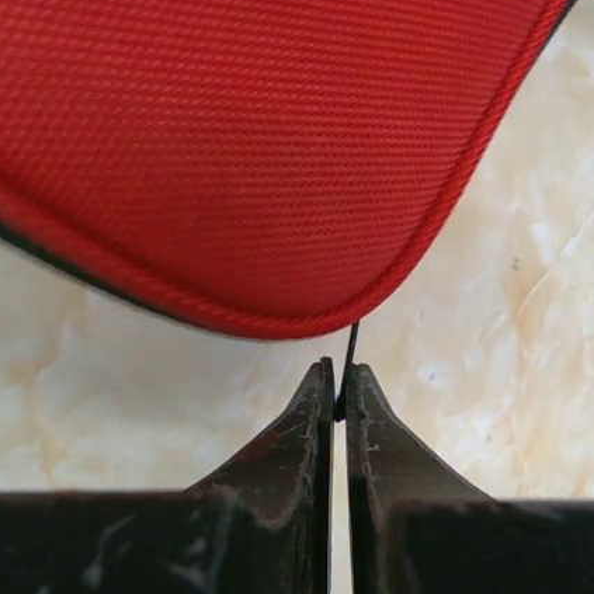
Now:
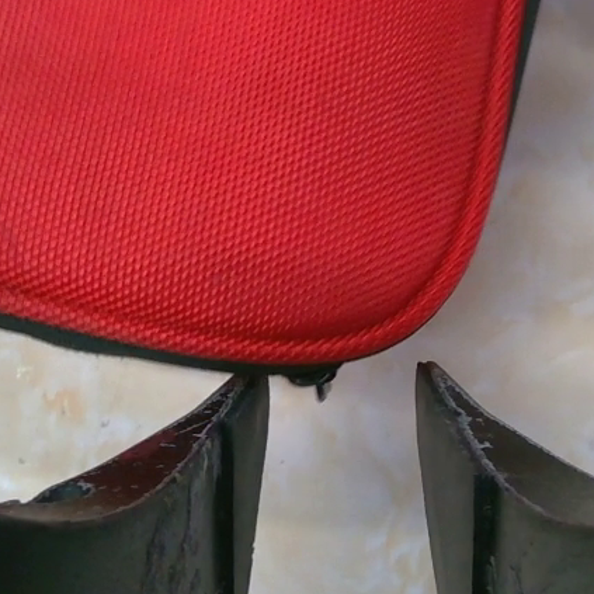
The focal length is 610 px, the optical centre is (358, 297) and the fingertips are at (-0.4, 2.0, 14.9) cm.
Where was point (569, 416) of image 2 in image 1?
[413, 292]
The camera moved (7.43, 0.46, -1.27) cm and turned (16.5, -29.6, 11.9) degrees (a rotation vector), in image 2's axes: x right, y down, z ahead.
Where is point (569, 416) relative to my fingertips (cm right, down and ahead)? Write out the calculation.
Match in image 1: (413, 292)
Lens distortion: small
With the camera's turn undone = (413, 292) rotated by (-16.5, 29.6, -11.9) degrees = (811, 440)
Disparity in x = 811 − 569 = 242 px
Pixels from centre = 811 − 358 = 453 px
Depth = (focal length × move right − pixels from centre × move ahead) / disparity = (610 × 7.43 − 453 × (-1.27)) / 242 = (4532.3 − (-575.31)) / 242 = 5107.61 / 242 = 21.1 cm
Right of the camera = (x − centre x) × depth / focal length = (569 − 358) × 21.1 / 610 = 7.3 cm
Down from the camera = (y − centre y) × depth / focal length = (416 − 297) × 21.1 / 610 = 4.1 cm
From the fingertips = (right, down, depth) − fingertips = (7.3, 4.1, 21.1) − (-0.4, 2.0, 14.9) = (7.7, 2.1, 6.2) cm
Would closing now pinch that exact spot? no
